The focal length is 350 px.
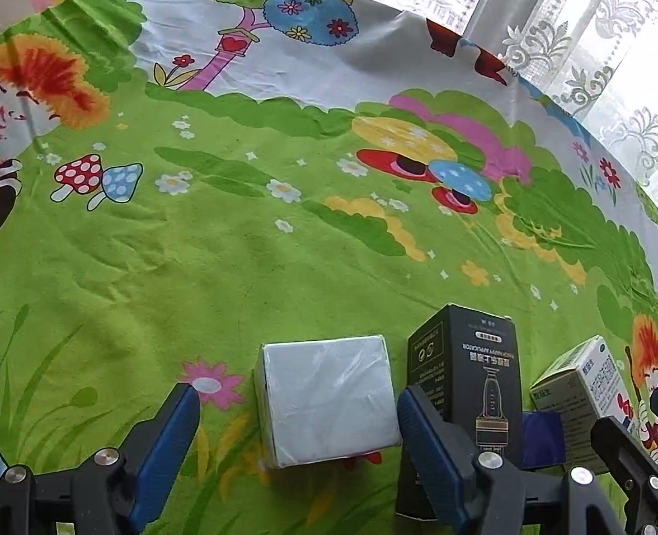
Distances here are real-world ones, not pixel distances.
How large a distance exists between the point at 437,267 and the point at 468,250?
0.033 meters

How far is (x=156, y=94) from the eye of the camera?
215 mm

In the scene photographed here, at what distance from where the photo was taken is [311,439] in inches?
3.72

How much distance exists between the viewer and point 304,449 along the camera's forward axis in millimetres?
93

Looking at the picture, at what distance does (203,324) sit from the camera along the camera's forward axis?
0.452 feet

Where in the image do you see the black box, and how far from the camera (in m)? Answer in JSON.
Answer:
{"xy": [465, 357], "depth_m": 0.119}

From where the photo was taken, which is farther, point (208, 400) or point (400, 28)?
point (400, 28)

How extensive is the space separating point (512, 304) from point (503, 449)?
0.114 metres

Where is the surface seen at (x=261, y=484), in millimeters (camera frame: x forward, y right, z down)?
(110, -24, 82)

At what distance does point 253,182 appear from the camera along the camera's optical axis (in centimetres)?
18.8

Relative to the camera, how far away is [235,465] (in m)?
0.111

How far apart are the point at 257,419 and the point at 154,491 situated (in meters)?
0.061

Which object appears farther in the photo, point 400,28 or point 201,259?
point 400,28

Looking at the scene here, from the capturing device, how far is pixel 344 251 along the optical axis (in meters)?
0.179

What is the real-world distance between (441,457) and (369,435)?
1.18 inches

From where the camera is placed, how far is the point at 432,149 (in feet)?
0.854

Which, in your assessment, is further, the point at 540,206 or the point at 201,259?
the point at 540,206

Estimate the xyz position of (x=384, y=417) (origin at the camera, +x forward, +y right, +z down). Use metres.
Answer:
(0.104, 0.019, 0.048)
